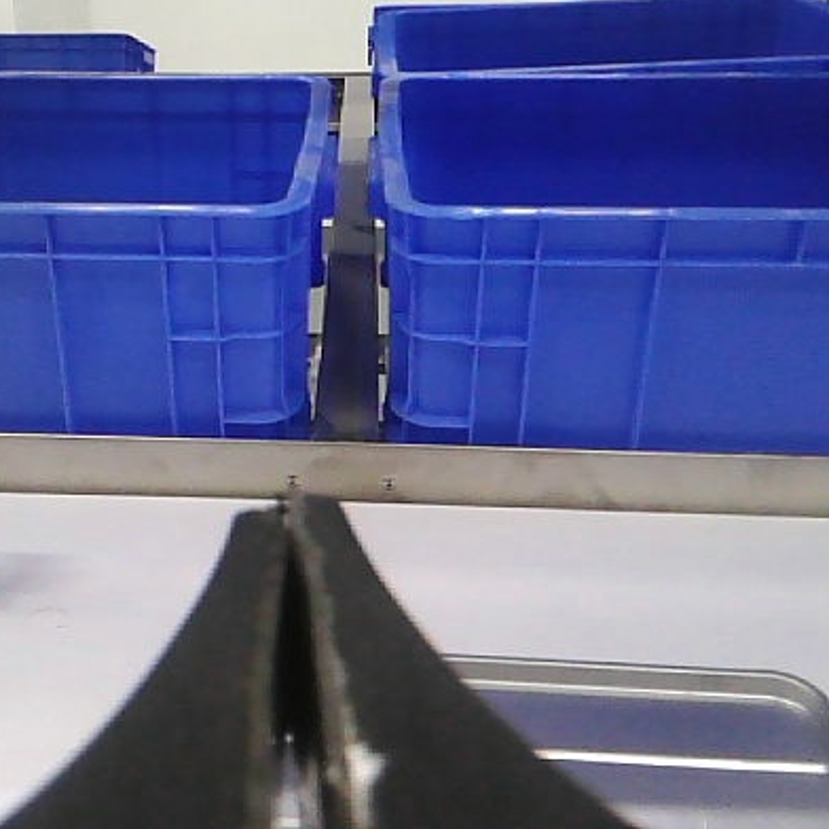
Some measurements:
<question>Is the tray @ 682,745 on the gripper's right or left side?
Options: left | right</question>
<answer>right</answer>
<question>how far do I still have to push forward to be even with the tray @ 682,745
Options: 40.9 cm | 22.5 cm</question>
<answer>22.5 cm</answer>
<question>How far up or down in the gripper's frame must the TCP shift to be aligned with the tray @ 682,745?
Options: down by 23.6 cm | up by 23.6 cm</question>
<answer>down by 23.6 cm</answer>
